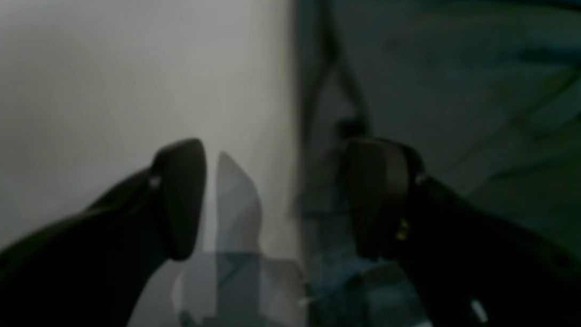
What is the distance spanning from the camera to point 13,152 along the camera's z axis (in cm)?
12.5

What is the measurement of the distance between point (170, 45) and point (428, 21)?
108 mm

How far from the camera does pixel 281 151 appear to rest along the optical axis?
0.461ft

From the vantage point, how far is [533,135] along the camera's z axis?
5.32 inches

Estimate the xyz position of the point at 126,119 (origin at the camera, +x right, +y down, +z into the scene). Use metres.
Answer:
(-0.074, -0.020, 0.129)

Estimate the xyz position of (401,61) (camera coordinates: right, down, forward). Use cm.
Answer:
(4.6, -4.3, 12.4)

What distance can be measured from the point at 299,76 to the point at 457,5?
69 millimetres

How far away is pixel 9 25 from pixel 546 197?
0.822 feet

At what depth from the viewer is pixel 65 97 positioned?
12.3 centimetres

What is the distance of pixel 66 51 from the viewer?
0.12 m

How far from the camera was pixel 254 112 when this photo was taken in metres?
0.14

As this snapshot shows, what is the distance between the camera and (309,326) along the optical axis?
0.541 ft

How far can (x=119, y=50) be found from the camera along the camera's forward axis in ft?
0.40

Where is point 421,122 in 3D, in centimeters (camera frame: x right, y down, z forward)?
(5.8, -1.8, 13.1)

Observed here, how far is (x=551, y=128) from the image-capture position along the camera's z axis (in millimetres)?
135

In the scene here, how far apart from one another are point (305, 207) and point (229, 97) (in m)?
0.06

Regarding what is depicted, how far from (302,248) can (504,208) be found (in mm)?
100

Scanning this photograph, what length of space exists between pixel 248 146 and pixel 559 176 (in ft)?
0.49
